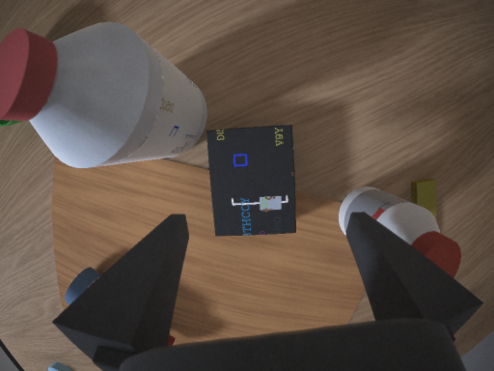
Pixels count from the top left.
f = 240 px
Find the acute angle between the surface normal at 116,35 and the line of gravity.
About 53 deg
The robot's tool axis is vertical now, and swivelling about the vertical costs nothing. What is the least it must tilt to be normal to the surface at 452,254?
About 0 deg
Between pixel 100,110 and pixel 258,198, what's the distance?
About 10.9 centimetres
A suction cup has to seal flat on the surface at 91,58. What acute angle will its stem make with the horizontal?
About 37 deg
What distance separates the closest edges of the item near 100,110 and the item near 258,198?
About 1.0 centimetres
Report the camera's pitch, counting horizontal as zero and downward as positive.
About 80 deg
